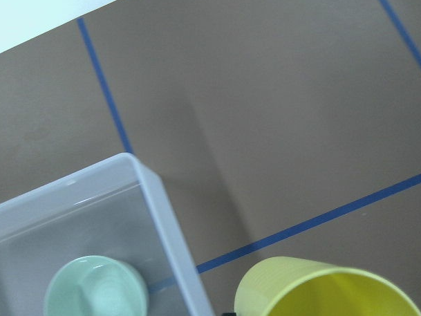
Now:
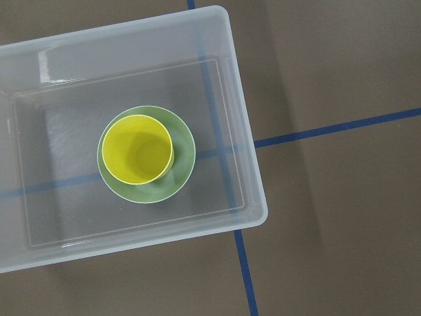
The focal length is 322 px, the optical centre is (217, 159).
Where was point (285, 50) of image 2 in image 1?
[225, 153]
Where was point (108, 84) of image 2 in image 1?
[52, 227]
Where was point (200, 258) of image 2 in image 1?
out of view
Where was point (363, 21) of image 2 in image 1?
[301, 102]
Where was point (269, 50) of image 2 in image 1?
[208, 157]
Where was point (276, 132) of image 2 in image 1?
[231, 246]
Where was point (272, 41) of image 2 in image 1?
[209, 146]
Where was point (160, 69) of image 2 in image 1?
[100, 201]
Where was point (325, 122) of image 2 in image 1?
[282, 224]
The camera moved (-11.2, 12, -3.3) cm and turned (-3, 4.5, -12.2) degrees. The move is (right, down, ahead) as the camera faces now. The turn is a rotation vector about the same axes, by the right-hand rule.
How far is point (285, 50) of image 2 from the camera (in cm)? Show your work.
Match in image 1: (225, 153)
Lens distortion: small
With the camera's turn undone = (225, 153) rotated by (3, -4.5, 12.2) degrees = (203, 135)
Parallax in y = 135 - 50 = 85 px
Pixels from centre = 135 - 159 = -24 px
Depth = (focal length * move down - pixels from centre * move ahead) / parallax = (322 * 12 - (-24) * (-3.3)) / 85 = (3864 - 79.2) / 85 = 3784.8 / 85 = 44.5 cm
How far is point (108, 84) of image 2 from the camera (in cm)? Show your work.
Match in image 1: (52, 227)
Lens distortion: small
With the camera's turn undone = (52, 227) rotated by (3, -4.5, 12.2) degrees = (11, 172)
Parallax in x = 11 - 108 = -97 px
Pixels from centre = 11 - 217 = -206 px
Depth = (focal length * move right - pixels from centre * move ahead) / parallax = (322 * (-11.2) - (-206) * (-3.3)) / (-97) = (-3606.4 - 679.8) / (-97) = -4286.2 / (-97) = 44.2 cm
